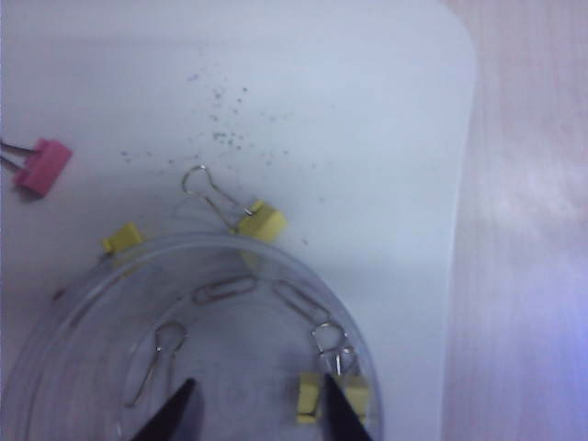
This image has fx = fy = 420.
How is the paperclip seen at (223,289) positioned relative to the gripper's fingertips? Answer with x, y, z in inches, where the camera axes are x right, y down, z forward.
[-1.0, -0.3, 3.4]

